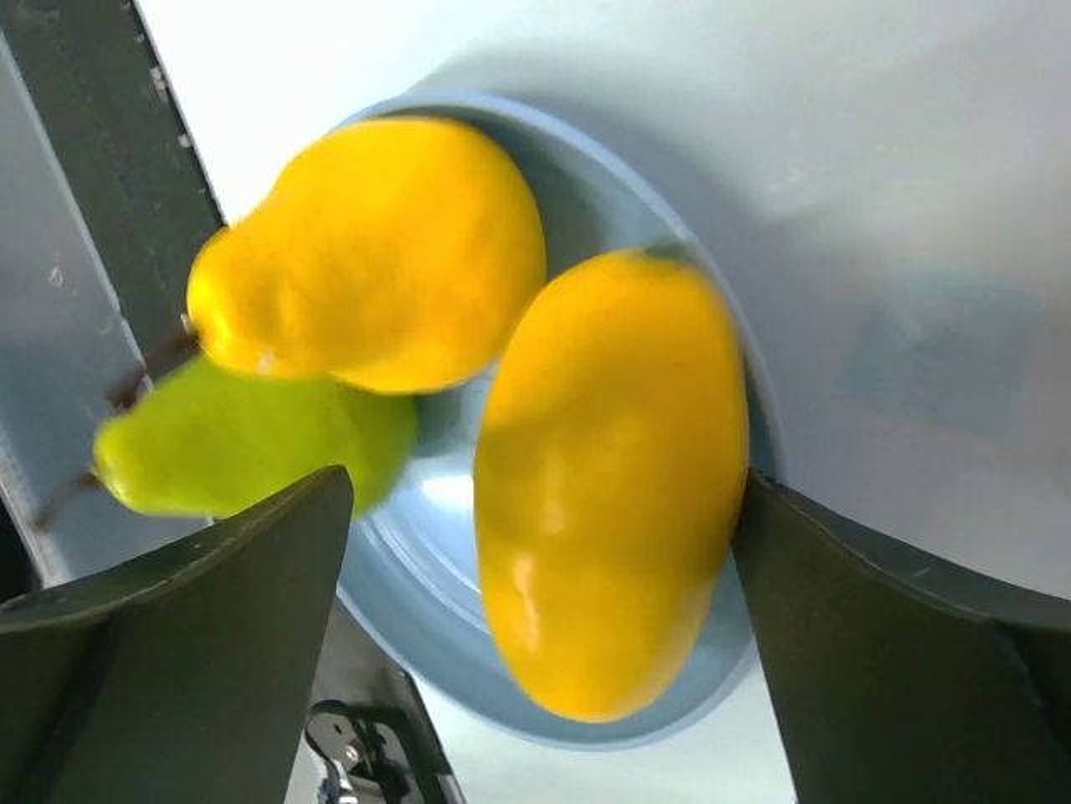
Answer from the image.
### Report the depth value at the yellow pear at (377,252). Roughly is fine. Reply in plain English.
Around 0.13 metres.

### Grasp planning: width of the yellow mango at (611,486)? Roughly is fine. Reply in plain English.
About 0.06 metres, judging by the image.

### Estimate depth: the plate at (419,620). Roughly is fine. Reply in plain English.
Somewhere near 0.25 metres.

### What's your best estimate of how long the yellow mango at (611,486) is? Roughly is fine. Reply in plain English.
My estimate is 0.10 metres.

### Work out which of the green pear at (251,444) and the yellow mango at (611,486) is closer to the camera. Reply in plain English.
Closer: the yellow mango

